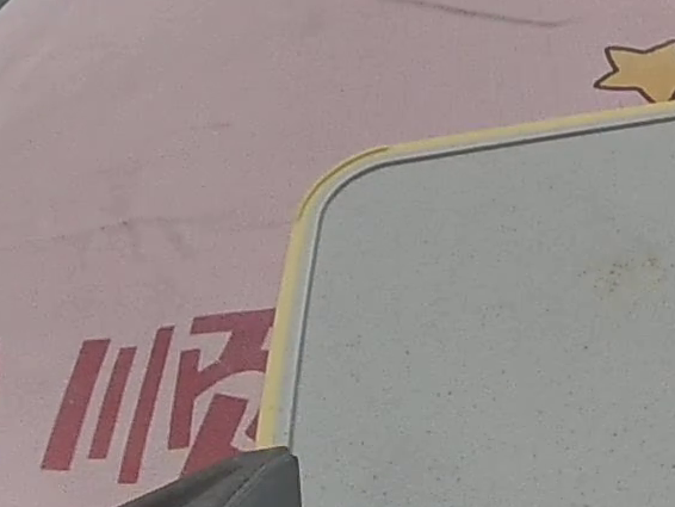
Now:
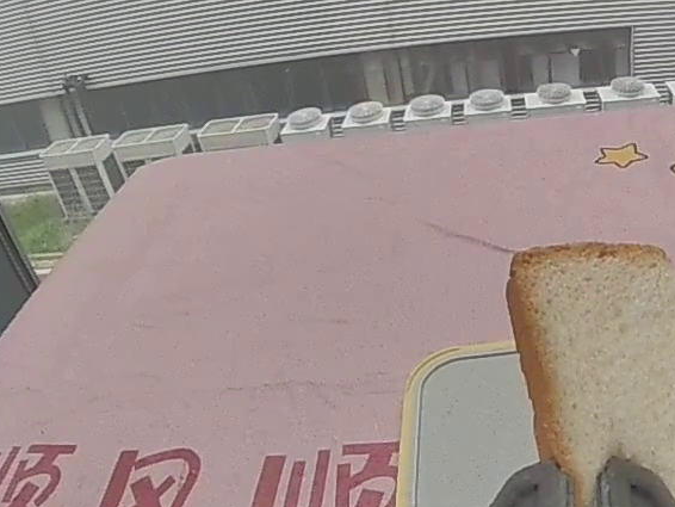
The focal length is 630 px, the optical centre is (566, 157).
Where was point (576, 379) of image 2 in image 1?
moved
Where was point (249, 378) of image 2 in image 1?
[86, 219]
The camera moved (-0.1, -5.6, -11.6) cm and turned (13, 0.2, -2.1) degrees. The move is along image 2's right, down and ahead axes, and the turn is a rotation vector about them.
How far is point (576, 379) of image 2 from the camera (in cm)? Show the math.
Match in image 1: it moved, so can't triangulate
Depth ≈ 9.7 cm
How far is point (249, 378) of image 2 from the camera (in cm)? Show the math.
Match in image 1: (86, 219)
Lens distortion: too large to triangulate
Depth ≈ 27.9 cm
